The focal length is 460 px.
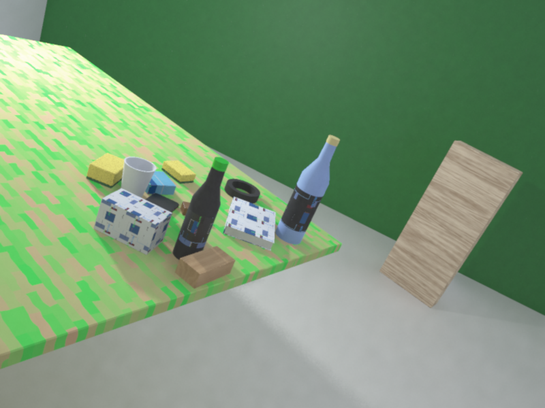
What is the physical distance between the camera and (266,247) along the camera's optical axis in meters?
1.164

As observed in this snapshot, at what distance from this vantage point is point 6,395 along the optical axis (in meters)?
1.516

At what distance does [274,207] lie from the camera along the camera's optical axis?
1.415 meters

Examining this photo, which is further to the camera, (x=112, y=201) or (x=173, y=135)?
(x=173, y=135)

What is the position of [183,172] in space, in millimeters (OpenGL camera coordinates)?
(-251, 89, -1313)

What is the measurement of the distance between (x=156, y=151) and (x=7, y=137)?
1.354 ft

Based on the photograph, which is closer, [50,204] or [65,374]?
[50,204]

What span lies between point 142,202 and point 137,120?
2.440 ft

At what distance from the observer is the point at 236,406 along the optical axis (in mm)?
1838

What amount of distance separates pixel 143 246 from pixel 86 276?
14.3 cm

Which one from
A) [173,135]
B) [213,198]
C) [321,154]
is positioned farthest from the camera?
[173,135]

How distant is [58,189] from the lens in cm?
103.6

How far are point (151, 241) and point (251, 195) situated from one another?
0.478 m

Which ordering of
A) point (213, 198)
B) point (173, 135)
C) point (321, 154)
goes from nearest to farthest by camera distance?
point (213, 198) < point (321, 154) < point (173, 135)

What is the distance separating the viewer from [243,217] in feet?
3.984

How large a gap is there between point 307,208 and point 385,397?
1.450 metres

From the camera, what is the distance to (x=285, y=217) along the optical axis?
4.039ft

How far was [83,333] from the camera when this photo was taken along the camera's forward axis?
28.42 inches

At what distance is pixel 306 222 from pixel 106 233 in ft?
1.672

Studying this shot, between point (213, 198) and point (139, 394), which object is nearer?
point (213, 198)

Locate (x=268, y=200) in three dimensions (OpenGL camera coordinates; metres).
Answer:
(-0.014, 0.010, -1.443)

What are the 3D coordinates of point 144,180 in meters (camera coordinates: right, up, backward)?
(-0.306, 0.056, -1.109)

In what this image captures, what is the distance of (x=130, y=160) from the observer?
113.7 cm
